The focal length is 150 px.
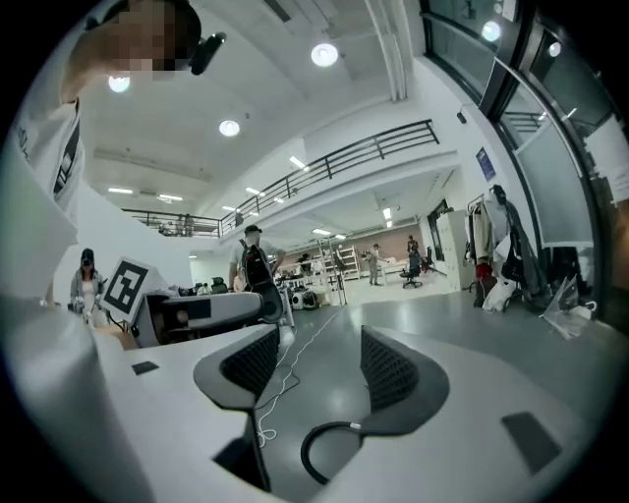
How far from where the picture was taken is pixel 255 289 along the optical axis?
155.4 centimetres
